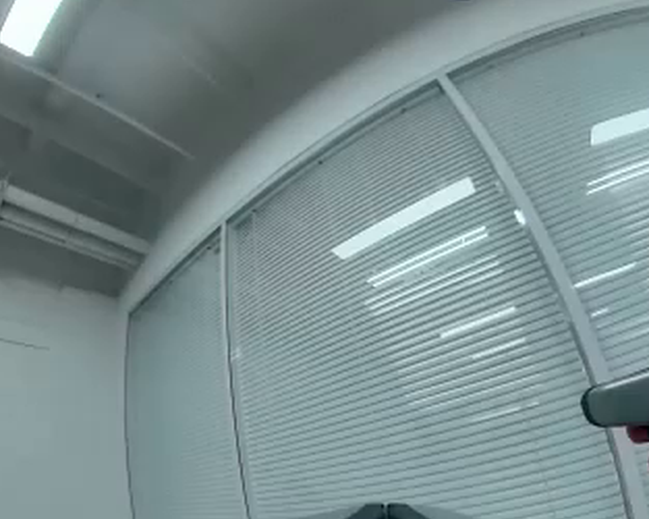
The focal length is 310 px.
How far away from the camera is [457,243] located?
82.2 centimetres

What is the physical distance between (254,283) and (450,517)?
1.265 meters

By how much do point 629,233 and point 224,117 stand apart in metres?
2.366

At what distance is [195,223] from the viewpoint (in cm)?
179.2

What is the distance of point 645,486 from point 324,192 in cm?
131.6

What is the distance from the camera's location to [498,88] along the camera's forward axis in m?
0.972

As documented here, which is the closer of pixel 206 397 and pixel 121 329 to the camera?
pixel 206 397

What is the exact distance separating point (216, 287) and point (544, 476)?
1400 mm

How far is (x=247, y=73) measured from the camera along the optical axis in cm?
224.8

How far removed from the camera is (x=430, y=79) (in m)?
1.140

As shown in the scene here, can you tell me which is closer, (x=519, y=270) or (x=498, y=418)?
(x=498, y=418)

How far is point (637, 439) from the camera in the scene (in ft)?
0.371

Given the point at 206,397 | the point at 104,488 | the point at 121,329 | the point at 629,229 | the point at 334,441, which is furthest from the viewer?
the point at 121,329

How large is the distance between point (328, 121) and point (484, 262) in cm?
96.7

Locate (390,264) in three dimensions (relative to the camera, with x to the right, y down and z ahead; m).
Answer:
(0.194, 0.011, 0.924)

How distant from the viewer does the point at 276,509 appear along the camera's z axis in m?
0.803

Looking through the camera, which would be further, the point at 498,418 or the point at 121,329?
the point at 121,329

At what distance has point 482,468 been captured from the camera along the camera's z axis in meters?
0.530

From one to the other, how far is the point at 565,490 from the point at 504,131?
998 millimetres

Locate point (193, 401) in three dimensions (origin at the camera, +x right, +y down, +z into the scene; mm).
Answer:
(-588, 579, 1243)

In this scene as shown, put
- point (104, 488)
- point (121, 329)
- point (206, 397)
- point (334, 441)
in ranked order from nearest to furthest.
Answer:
point (334, 441), point (206, 397), point (104, 488), point (121, 329)

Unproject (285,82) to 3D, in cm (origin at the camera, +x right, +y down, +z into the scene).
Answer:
(-25.3, -106.2, 189.1)

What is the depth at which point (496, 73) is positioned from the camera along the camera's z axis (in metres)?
1.009
